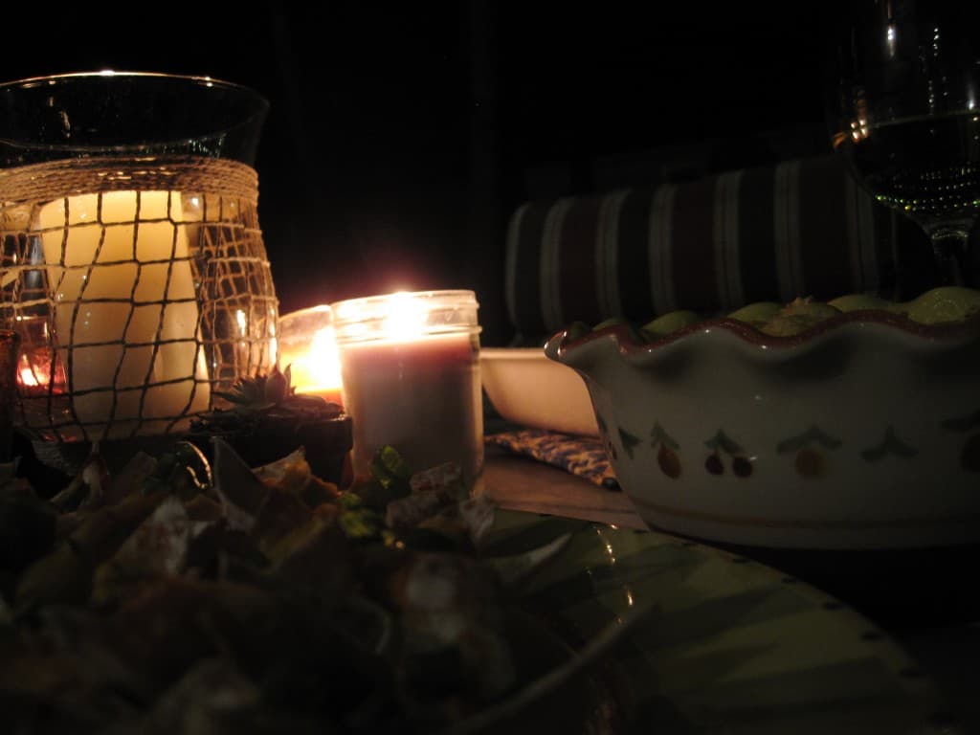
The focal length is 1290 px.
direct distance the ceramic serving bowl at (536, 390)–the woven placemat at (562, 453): 6 centimetres
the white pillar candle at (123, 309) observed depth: 71 centimetres
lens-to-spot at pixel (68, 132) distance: 71 centimetres
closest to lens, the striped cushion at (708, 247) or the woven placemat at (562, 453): the woven placemat
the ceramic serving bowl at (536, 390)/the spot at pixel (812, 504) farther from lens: the ceramic serving bowl at (536, 390)
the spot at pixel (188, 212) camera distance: 74 centimetres
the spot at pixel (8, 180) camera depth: 72 centimetres
